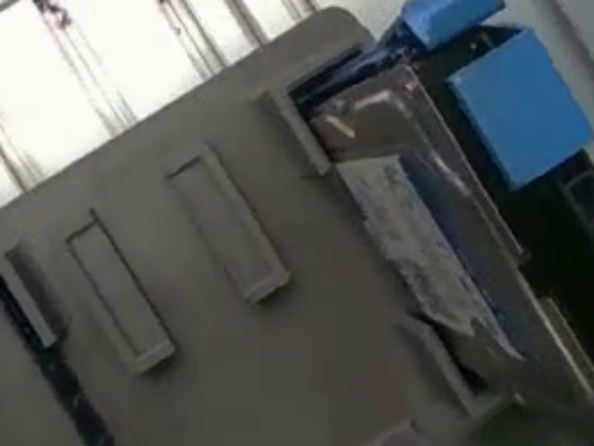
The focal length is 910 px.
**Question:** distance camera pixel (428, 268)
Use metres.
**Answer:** 0.267m

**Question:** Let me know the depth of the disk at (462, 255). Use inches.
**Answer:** 8.9in

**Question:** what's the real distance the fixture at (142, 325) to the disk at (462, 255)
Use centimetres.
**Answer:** 13.4cm

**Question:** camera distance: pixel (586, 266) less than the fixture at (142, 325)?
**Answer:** Yep

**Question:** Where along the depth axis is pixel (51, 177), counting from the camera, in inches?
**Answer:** 12.6in

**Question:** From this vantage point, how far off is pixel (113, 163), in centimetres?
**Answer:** 32.1cm

